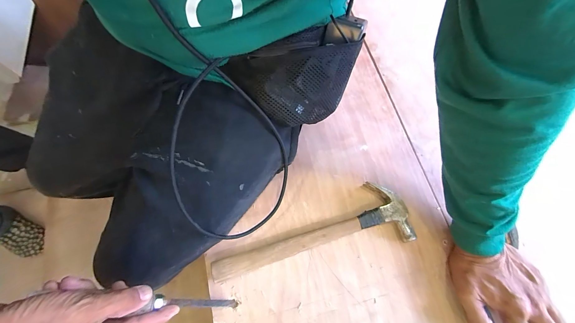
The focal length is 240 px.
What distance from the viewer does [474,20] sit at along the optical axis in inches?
7.98

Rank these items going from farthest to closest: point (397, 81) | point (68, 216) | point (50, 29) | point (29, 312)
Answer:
point (50, 29), point (68, 216), point (397, 81), point (29, 312)

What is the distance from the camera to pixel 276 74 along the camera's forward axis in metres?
0.29

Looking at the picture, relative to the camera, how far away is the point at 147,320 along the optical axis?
0.28 m

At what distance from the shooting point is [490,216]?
307 millimetres

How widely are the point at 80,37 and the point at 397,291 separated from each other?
0.62 m

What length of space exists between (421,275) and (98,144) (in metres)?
0.54

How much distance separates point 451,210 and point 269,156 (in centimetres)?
27.6

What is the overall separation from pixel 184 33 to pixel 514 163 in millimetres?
368

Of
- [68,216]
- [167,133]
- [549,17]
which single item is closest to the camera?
[549,17]

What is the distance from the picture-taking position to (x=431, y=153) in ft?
1.45

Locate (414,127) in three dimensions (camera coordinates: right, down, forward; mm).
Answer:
(240, -65, 456)

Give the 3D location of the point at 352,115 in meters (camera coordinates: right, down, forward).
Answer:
(0.126, -0.090, 0.471)

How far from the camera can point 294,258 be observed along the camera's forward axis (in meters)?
0.38

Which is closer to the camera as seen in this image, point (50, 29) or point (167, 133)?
point (167, 133)

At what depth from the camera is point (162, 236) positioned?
0.30 m

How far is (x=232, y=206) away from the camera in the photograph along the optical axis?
318 millimetres

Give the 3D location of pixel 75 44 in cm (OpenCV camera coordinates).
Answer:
(-32.5, -17.9, 37.0)

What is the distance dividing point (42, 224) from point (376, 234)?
1099 millimetres

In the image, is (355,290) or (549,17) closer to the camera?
(549,17)

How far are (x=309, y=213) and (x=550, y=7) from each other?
1.104ft

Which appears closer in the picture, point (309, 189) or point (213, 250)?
point (213, 250)

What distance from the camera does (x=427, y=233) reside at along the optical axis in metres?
0.40
